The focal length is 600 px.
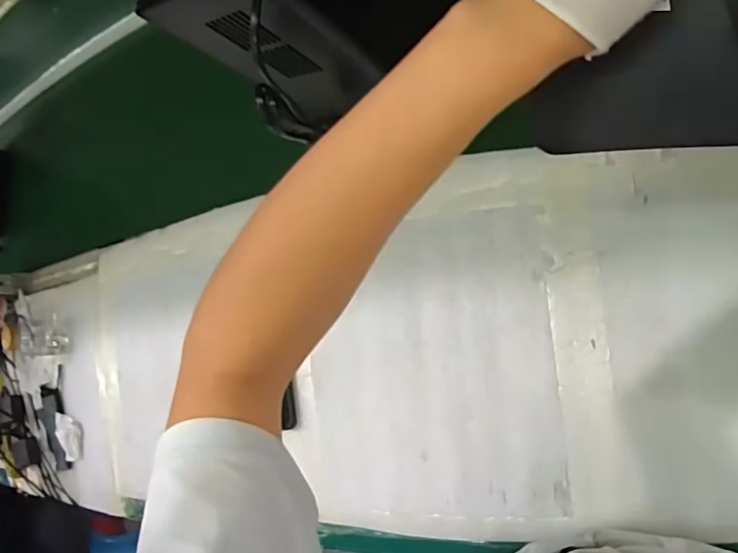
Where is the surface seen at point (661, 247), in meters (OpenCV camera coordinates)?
(0.275, -0.031, 0.521)

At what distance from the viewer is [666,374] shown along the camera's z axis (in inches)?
19.86

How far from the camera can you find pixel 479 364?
1.964 ft

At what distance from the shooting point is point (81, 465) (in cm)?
97.8

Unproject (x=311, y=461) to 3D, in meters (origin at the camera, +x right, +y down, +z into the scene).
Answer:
(-0.078, 0.215, 0.701)

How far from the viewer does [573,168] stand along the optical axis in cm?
56.9

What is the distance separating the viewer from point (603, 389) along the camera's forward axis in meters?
0.536

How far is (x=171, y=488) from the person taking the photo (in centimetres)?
23.6

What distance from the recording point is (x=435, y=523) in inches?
23.95

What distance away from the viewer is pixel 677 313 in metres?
0.507

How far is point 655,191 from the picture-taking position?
52.9 cm
